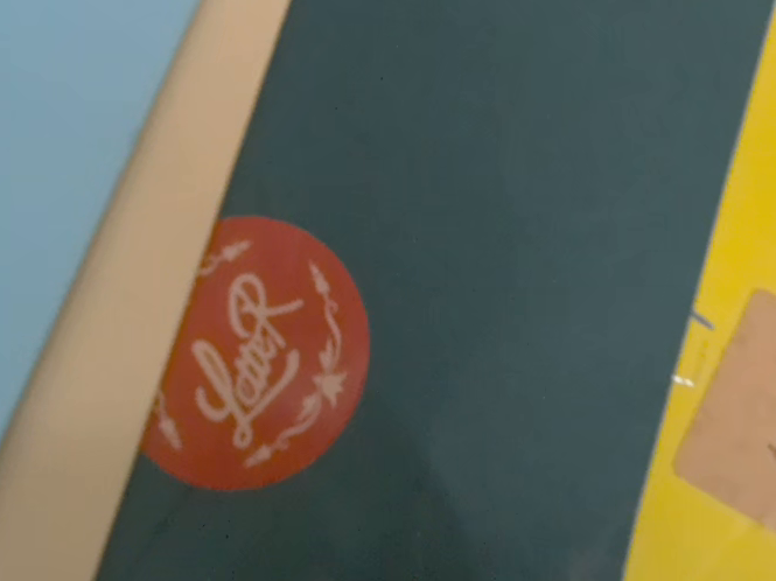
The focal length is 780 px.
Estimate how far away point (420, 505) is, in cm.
10.0
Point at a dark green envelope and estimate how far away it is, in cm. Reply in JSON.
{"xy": [494, 128], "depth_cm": 10.3}
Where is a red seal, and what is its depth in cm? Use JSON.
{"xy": [260, 386], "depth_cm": 9.4}
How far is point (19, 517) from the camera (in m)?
0.083
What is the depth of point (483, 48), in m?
0.103
